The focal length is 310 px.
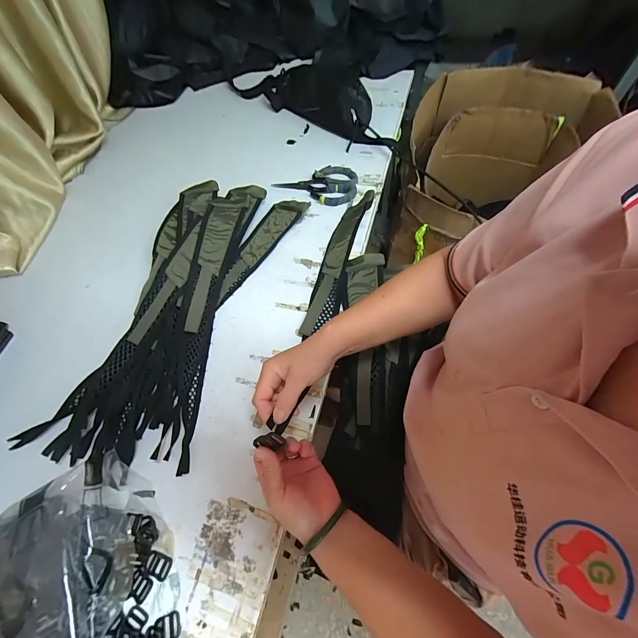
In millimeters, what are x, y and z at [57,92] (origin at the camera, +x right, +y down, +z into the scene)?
(-604, -517, 709)

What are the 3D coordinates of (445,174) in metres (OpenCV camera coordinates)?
(0.529, -0.608, 1.369)

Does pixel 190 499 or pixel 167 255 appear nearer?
pixel 190 499

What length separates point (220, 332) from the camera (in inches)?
21.52

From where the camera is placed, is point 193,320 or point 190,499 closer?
point 190,499

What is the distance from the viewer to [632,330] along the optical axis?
0.176 meters

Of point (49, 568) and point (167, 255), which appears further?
point (167, 255)

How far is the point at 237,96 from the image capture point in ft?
2.819

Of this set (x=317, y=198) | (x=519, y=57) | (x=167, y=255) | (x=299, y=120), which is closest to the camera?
(x=167, y=255)

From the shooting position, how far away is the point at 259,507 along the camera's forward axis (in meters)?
0.420

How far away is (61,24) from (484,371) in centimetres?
106.6

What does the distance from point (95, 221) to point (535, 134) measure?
1.463 meters

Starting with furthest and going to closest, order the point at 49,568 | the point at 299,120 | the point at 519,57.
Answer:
1. the point at 519,57
2. the point at 299,120
3. the point at 49,568

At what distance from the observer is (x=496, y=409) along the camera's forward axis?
0.248 meters

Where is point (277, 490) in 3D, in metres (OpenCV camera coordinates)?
(-0.046, 0.186, 0.330)

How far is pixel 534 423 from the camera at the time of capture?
218 millimetres

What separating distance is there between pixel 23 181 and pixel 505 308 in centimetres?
94.6

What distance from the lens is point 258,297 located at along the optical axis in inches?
22.61

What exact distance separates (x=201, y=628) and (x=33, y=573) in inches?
8.57

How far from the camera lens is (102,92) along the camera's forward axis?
2.687ft

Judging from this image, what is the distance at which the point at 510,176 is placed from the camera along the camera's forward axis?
132.5 centimetres

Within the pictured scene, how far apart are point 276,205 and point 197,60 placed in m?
0.636

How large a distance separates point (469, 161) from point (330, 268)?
1085 mm
